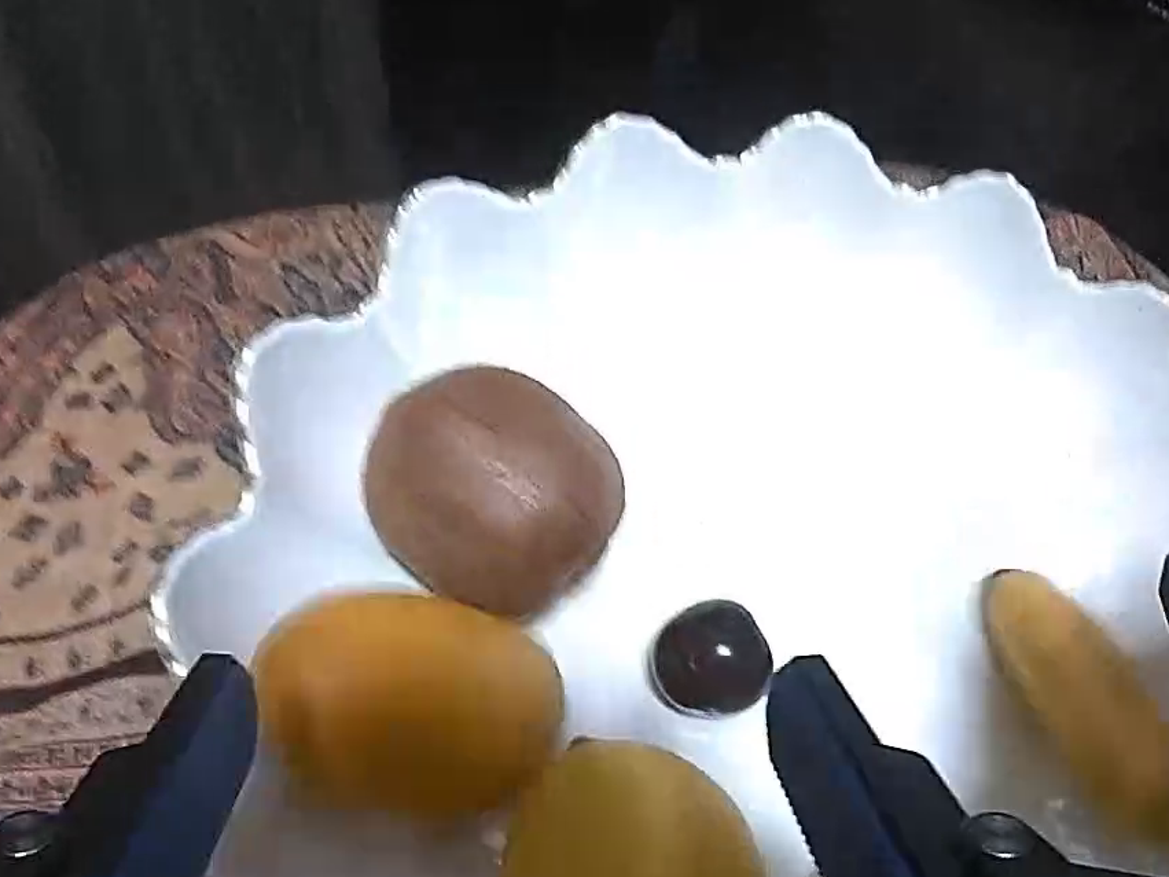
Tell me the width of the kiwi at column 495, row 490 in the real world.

6.2 cm

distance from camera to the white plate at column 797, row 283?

24.4 cm

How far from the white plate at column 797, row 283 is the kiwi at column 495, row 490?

12.2 cm

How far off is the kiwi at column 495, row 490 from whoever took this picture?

18.7 cm

